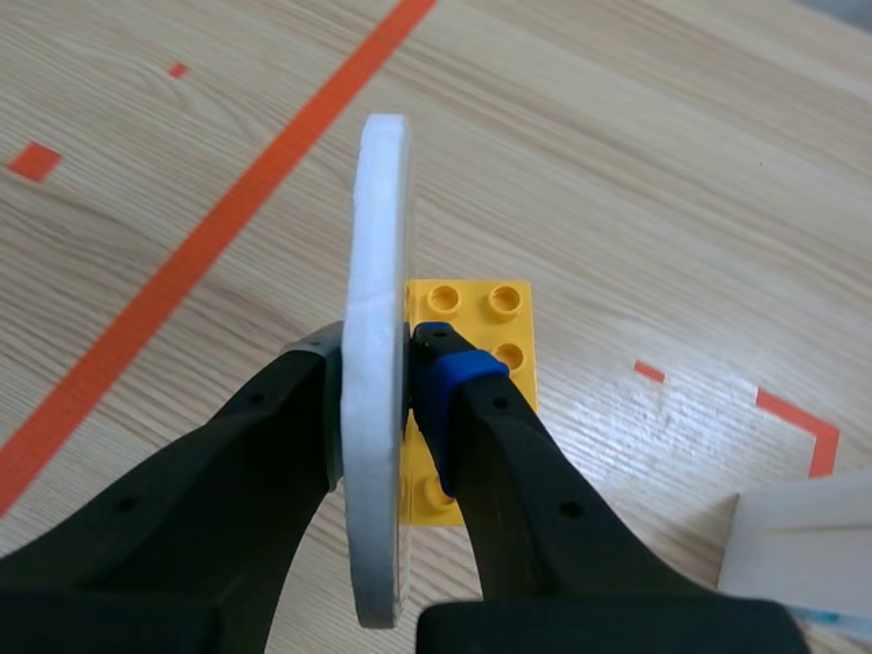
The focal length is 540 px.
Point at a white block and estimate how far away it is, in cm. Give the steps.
Location: (804, 547)
Endpoints: (795, 483), (795, 609)
Span in pixels = 609 - 483 = 126 px
Actual span ~ 4.6 cm
Distance = focal length * actual span / span in pixels = 540 * 4.6 / 126 = 19.7 cm
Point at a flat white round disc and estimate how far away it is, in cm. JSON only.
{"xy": [375, 205], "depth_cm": 8.6}
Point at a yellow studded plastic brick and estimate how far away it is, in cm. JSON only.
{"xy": [477, 307], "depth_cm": 16.9}
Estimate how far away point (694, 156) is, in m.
0.319
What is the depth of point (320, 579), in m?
0.210
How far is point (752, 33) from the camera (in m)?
0.370
